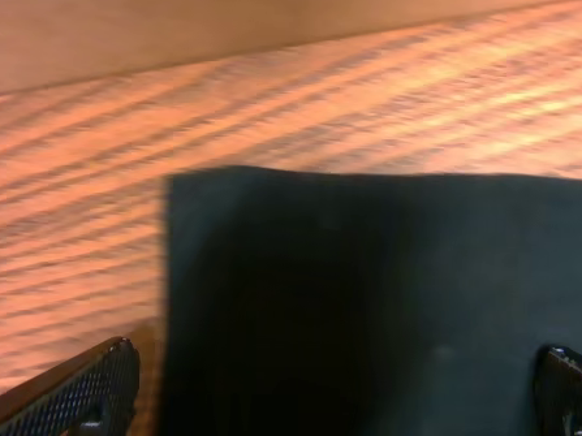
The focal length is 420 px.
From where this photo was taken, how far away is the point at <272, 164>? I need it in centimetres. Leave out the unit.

12.1

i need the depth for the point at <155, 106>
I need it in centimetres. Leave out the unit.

13.2

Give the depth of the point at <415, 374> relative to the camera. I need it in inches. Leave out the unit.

4.0

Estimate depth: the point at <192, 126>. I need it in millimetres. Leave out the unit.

129

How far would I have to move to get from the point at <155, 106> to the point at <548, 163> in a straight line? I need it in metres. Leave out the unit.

0.114

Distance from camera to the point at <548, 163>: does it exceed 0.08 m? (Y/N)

Y.

